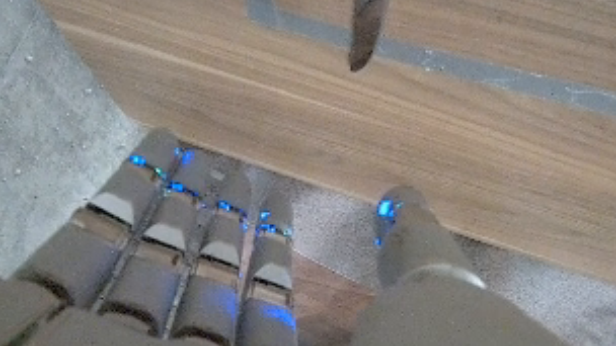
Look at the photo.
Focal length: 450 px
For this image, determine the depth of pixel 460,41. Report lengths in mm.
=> It's 277 millimeters away.
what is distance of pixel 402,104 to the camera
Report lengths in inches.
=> Approximately 13.7 inches.
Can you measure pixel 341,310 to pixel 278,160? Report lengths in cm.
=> Roughly 17.3 centimeters.
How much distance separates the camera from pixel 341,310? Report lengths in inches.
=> Estimated at 19.6 inches.
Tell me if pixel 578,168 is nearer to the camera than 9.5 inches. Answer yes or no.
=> no
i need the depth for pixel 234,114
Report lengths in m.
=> Somewhere near 0.461 meters.
